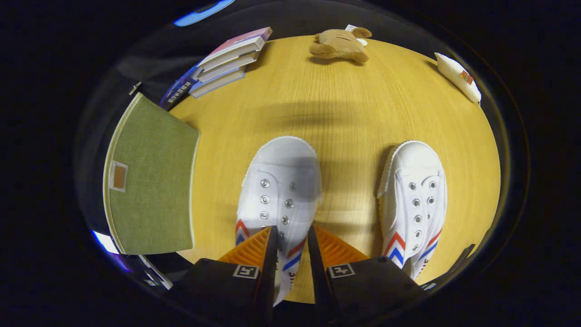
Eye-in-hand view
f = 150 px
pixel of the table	(344, 109)
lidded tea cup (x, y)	Not in view
